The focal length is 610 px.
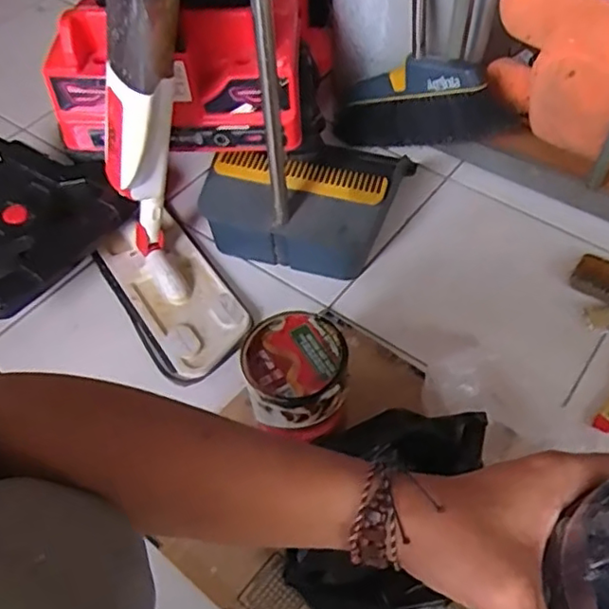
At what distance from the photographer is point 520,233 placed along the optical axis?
814 millimetres

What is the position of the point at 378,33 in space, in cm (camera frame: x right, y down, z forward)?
(10.8, -38.9, 88.7)

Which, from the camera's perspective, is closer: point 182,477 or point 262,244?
point 182,477

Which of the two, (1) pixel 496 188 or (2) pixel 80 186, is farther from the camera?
(1) pixel 496 188

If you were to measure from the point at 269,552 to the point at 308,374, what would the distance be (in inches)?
7.13

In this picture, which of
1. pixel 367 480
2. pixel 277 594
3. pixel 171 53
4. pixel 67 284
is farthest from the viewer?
pixel 67 284

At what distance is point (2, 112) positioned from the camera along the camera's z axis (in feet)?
3.44

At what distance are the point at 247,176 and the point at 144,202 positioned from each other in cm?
14.0

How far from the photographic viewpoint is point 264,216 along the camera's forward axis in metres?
0.75

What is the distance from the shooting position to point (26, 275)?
0.74 meters

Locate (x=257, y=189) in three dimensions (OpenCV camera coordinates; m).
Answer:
(-0.058, -0.144, 0.785)

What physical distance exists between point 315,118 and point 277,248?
6.93 inches

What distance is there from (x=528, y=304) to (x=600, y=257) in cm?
12.6

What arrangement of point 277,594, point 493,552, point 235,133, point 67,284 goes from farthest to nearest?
point 67,284 → point 235,133 → point 277,594 → point 493,552

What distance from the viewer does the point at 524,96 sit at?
86.4 cm

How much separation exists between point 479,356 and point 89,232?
502 mm

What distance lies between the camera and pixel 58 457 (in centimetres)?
27.4

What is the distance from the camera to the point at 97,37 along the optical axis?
743mm

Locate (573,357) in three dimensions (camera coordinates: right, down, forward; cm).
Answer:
(32.5, 6.4, 71.8)

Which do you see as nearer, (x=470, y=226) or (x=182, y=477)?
(x=182, y=477)

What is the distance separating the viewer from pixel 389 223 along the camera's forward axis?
0.84 meters

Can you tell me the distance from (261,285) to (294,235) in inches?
3.37

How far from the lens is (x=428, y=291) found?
0.78 metres
